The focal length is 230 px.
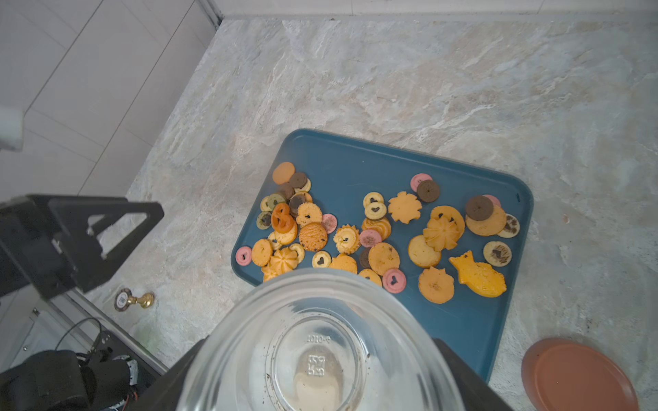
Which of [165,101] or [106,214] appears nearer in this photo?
[106,214]

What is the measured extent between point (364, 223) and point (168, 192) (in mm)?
430

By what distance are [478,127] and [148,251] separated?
632 millimetres

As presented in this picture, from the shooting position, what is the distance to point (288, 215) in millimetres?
370

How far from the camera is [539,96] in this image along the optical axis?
0.336 m

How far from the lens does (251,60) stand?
54.4 cm

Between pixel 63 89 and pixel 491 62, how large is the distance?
77.6 cm

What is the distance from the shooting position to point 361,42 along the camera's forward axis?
1.514 ft

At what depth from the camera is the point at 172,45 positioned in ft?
1.896

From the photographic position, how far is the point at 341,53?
0.468 m

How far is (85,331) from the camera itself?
1.493 ft

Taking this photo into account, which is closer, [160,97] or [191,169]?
[191,169]

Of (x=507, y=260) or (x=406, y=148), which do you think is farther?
(x=406, y=148)

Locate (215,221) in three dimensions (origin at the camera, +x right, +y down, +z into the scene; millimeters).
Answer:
(-197, 7, 443)

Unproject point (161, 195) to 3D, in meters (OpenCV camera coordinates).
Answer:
(-0.345, -0.047, 0.507)

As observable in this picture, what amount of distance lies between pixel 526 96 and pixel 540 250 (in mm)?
215

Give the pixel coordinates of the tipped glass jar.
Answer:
(320, 341)

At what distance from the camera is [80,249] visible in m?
0.188
